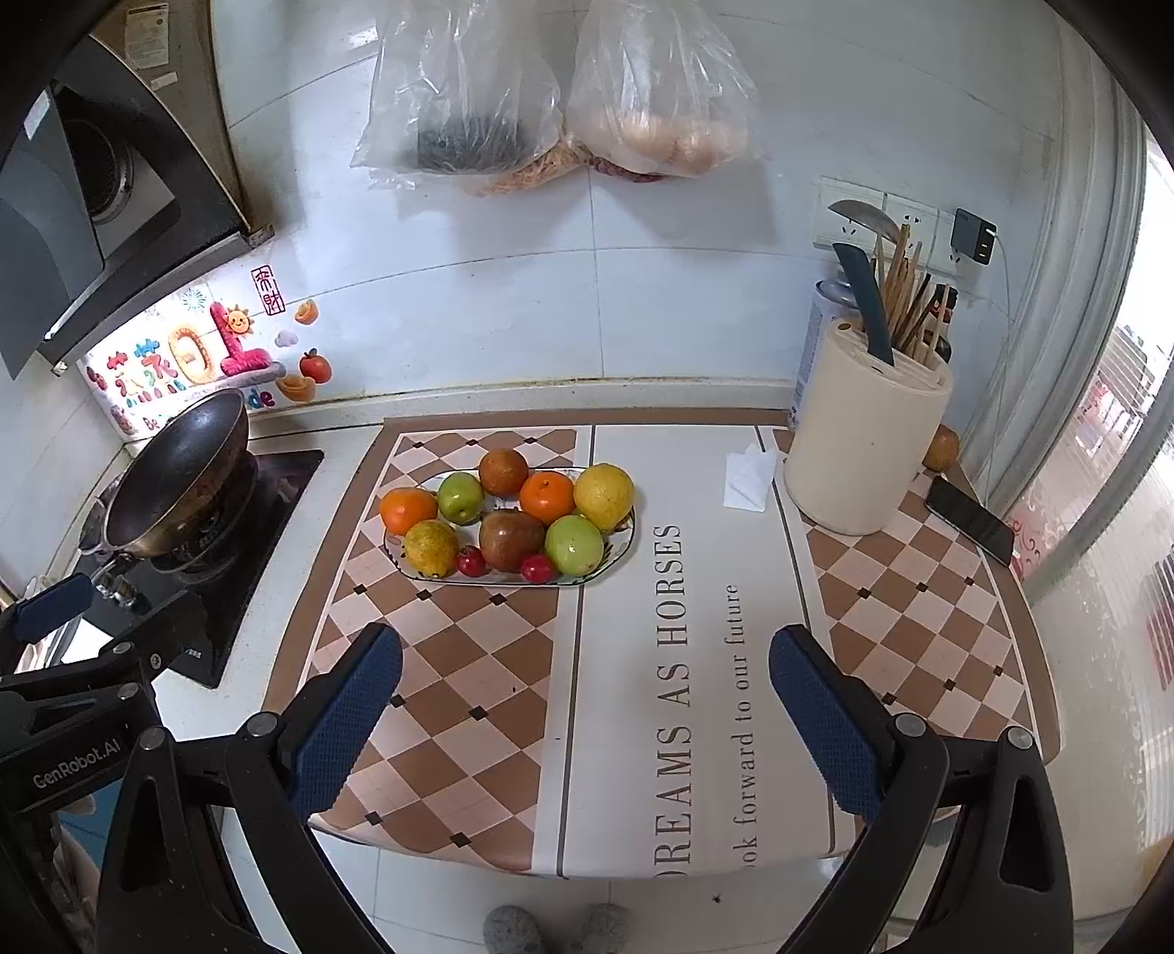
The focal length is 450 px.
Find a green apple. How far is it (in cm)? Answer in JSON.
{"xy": [574, 544], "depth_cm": 41.6}
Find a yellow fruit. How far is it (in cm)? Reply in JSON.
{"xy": [604, 496], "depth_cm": 43.6}
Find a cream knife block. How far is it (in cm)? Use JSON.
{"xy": [866, 441], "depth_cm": 37.0}
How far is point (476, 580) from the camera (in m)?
0.449
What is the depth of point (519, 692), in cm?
37.6
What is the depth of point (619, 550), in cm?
44.2
